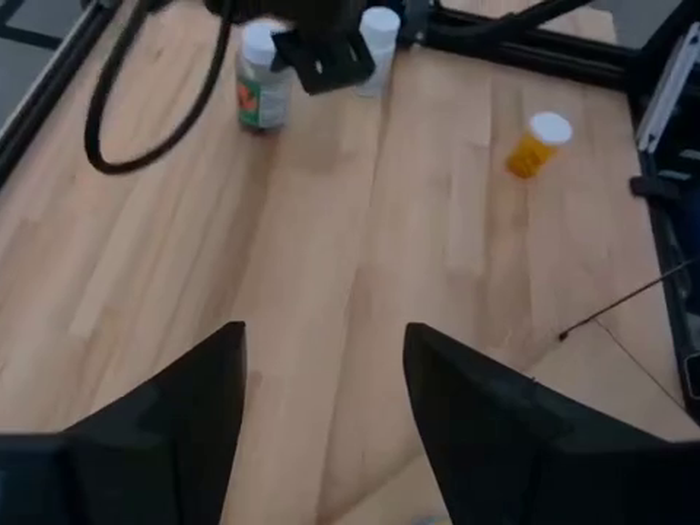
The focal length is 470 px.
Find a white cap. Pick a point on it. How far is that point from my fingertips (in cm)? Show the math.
Where the fingertips would meet: pixel (332, 349), depth ≈ 11.0 cm
White cap: pixel (550, 126), depth ≈ 52.3 cm
Forward = object depth - fingertip depth = 52.3 - 11.0 = 41.3 cm
Right of the fingertips ≈ 28.2 cm
Down from the fingertips ≈ -17.6 cm
Straight-line distance = sqrt(forward^2 + right^2 + down^2) = sqrt(41.3^2 + 28.2^2 + (-17.6)^2) = 53.0 cm
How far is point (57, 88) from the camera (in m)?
0.559
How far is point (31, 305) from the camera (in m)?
0.440
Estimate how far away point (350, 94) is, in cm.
61.2
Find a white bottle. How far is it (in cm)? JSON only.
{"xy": [378, 28], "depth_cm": 53.7}
